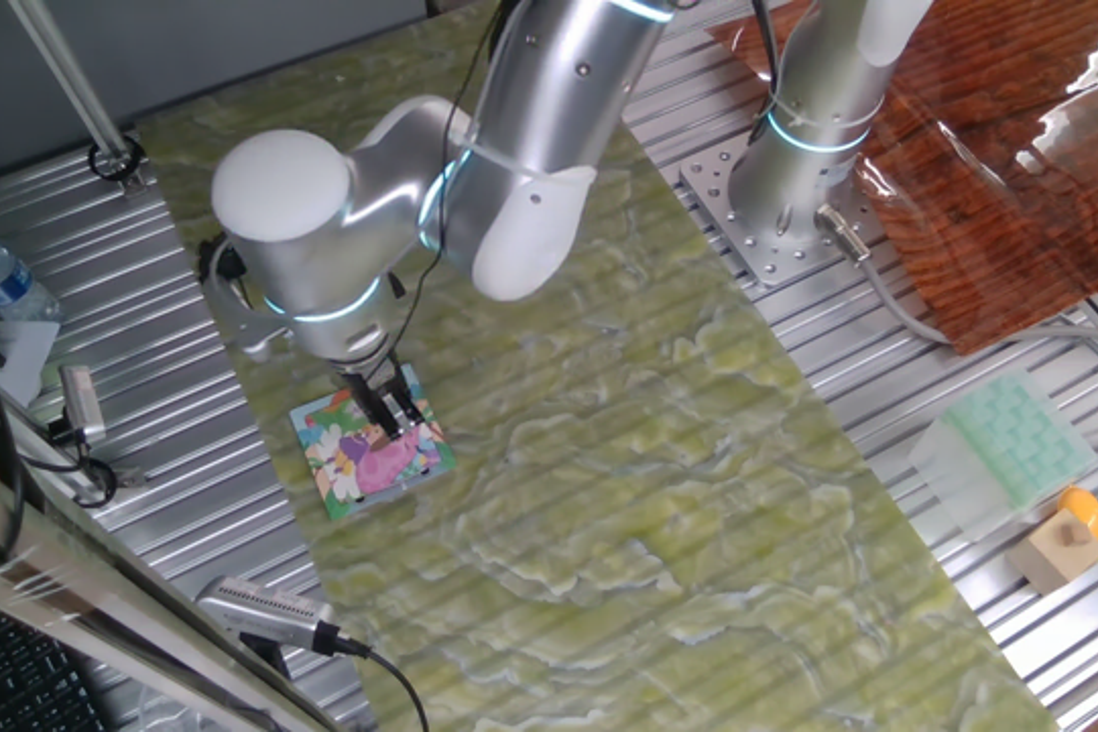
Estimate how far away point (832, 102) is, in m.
1.019
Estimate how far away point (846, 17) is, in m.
0.921
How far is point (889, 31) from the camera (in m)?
0.919
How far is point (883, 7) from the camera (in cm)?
88.3
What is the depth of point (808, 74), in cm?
100.7
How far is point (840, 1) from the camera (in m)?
0.910
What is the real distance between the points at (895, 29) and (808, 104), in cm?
13.5
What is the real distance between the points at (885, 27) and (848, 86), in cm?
9.4
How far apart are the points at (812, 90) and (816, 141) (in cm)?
7.3
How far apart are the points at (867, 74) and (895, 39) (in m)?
0.048
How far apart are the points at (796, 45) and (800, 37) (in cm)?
1.0
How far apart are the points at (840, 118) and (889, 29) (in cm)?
13.6
